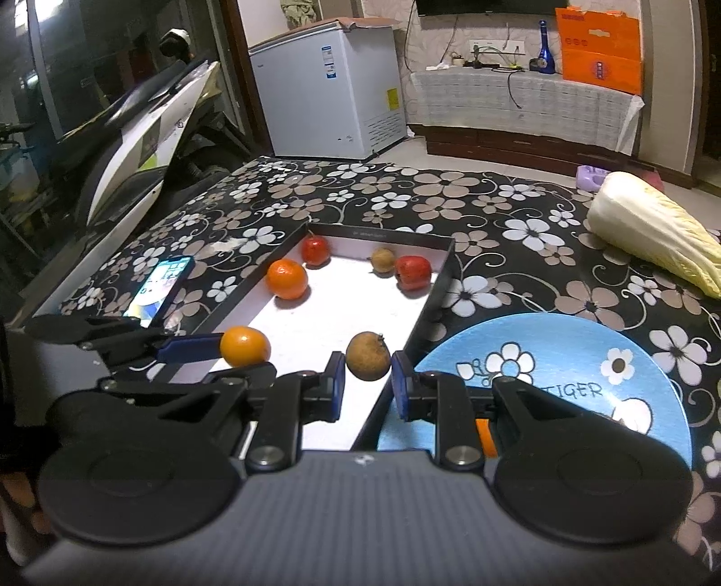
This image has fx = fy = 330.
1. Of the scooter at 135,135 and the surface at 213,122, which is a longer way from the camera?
The surface at 213,122
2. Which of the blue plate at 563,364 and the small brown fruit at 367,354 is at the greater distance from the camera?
The blue plate
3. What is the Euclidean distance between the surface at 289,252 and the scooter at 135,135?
Approximately 38.1 in
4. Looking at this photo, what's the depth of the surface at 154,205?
Approximately 40.3 in
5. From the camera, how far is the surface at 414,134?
Approximately 87.7 in
